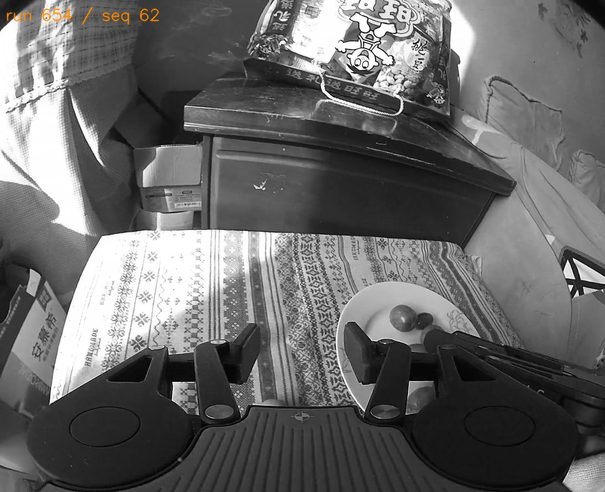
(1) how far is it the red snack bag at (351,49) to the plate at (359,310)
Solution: around 0.418 m
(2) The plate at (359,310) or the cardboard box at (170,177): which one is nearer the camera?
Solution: the plate
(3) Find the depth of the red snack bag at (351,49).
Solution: around 0.374 m
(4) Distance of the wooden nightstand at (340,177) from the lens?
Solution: around 0.344 m
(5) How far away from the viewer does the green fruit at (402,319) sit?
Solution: around 0.292 m
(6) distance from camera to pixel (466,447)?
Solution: around 0.043 m
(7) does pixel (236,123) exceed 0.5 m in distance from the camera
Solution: nope
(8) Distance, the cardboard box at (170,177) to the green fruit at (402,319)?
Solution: around 0.417 m
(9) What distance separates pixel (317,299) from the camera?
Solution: around 0.314 m
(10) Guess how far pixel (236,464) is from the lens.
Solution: around 0.044 m
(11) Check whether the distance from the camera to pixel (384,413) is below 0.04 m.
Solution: nope
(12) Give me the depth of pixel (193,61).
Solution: around 0.520 m
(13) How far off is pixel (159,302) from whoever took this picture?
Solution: around 0.270 m
